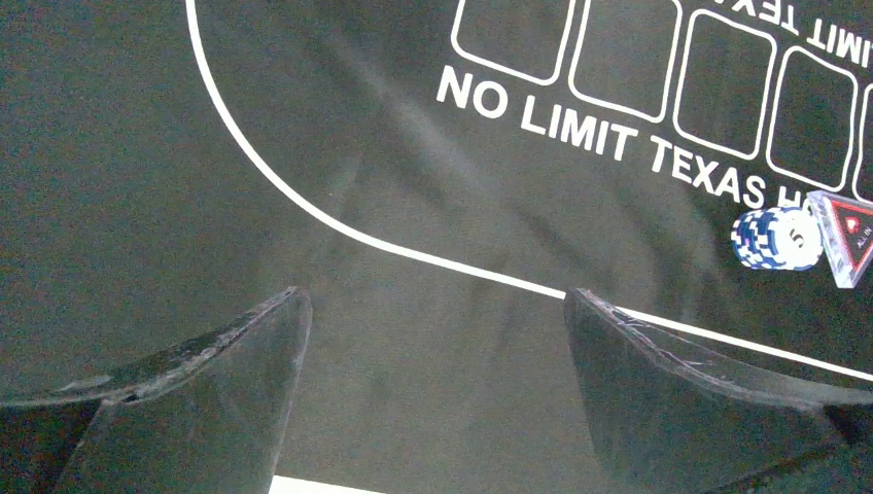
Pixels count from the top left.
> How far left or right should I steer the arm to line up with the red-black triangle marker at column 844, row 215, in centimetres?
28.8 to the right
> After a 20 centimetres push forward along its pointing axis, is the end effector still shy of the red-black triangle marker at column 844, row 215?
No.
